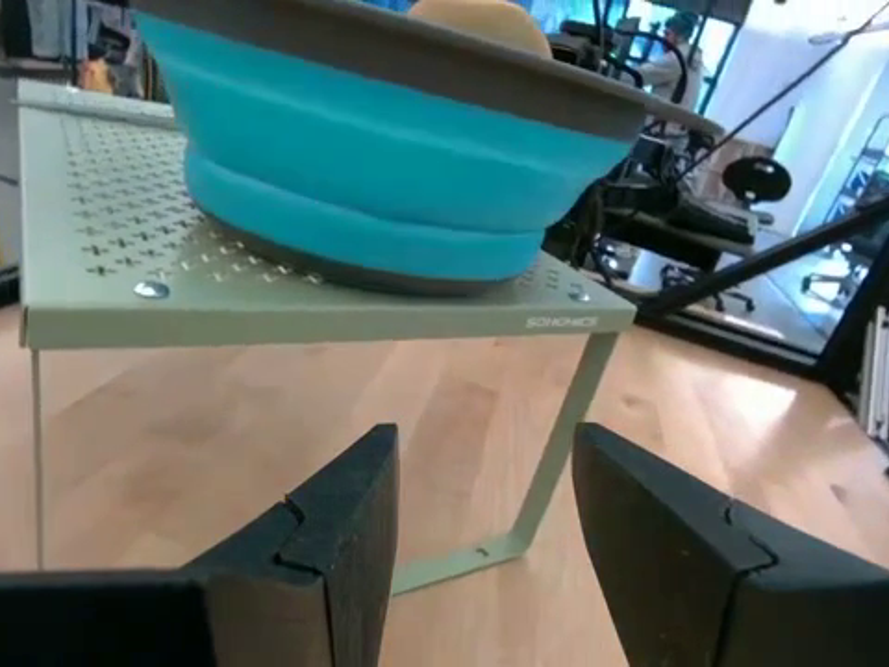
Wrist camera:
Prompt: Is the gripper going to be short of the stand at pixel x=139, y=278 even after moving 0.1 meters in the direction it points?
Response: Nope.

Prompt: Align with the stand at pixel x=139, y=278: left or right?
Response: Left.

